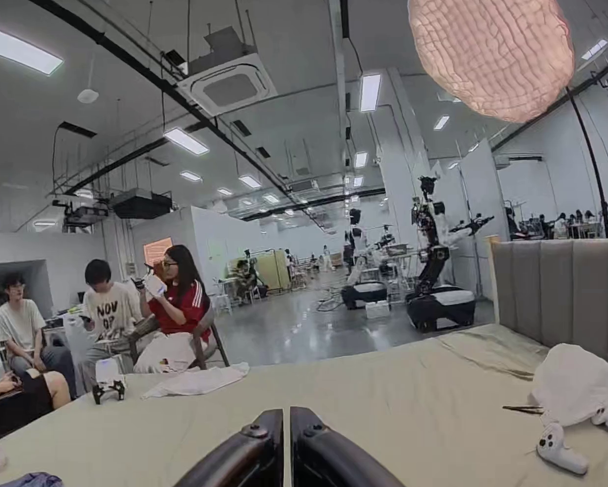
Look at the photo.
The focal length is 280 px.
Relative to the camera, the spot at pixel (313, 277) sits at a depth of 298.4 in.
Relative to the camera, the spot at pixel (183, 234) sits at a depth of 286.7 in.
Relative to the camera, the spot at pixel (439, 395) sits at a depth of 24.6 in.
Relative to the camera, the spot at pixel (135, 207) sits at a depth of 259.9 in.
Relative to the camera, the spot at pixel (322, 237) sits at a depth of 318.7 in.
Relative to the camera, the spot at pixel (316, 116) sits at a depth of 289.7 in.
